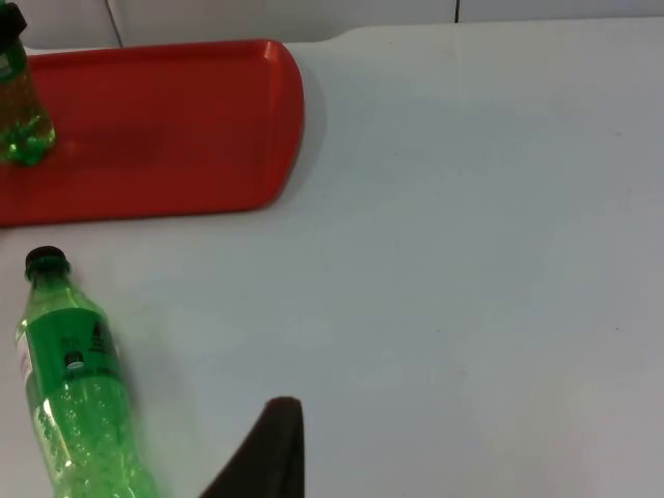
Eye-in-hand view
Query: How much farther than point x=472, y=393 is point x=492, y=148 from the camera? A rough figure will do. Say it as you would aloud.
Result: Sixteen centimetres.
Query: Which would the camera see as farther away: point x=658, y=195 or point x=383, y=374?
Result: Point x=658, y=195.
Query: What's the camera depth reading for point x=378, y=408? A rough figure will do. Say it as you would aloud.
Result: Forty-three centimetres.
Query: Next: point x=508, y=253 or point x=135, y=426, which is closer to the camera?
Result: Point x=135, y=426.
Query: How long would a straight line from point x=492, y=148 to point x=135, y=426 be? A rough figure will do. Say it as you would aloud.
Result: Thirty-nine centimetres.
